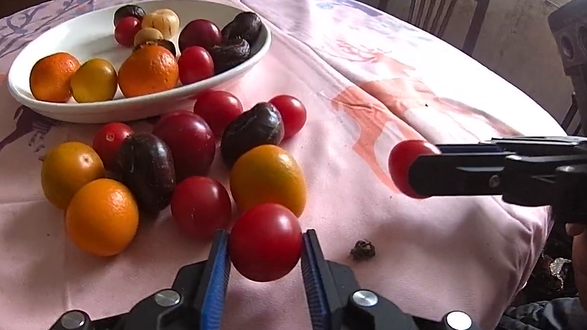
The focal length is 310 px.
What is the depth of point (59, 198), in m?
0.133
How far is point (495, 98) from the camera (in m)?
0.286
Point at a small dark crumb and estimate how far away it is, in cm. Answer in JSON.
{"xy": [363, 249], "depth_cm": 14.0}
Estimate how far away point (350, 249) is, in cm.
14.4
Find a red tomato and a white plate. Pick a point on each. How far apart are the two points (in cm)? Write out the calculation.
Red tomato: pixel (267, 237), depth ≈ 11.0 cm
White plate: pixel (86, 35), depth ≈ 30.3 cm
Offset in the image plane ≈ 27.5 cm
Depth offset = 30.3 - 11.0 = 19.3 cm
Straight-line distance = sqrt(offset in the image plane^2 + depth offset^2) = sqrt(27.5^2 + 19.3^2) = 33.6 cm
